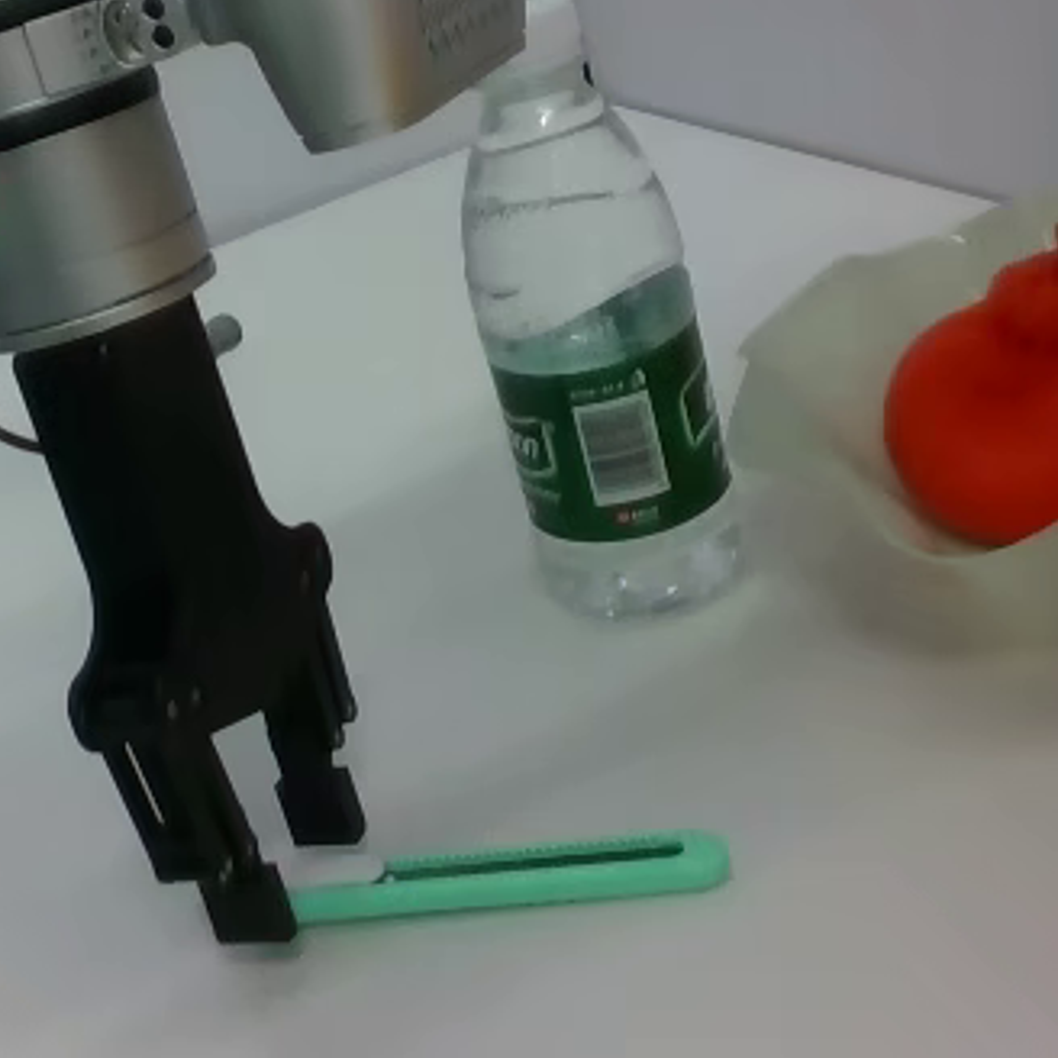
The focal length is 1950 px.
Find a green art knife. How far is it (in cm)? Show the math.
Location: (517, 882)
Edge pixels: (291, 901), (728, 857)
Apparent span = √((728 − 291)² + (901 − 857)²) = 439 px
Actual span ≈ 10.5 cm
Distance = focal length × actual span / apparent span = 1950 × 10.5 / 439 = 46.6 cm
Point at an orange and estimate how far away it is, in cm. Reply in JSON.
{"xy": [1040, 372], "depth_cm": 52.4}
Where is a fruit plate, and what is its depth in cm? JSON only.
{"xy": [840, 385], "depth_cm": 57.5}
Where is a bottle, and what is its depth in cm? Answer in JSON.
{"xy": [604, 395], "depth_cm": 52.9}
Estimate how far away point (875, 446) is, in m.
0.565
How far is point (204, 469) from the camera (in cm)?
42.7
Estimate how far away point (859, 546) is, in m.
0.564
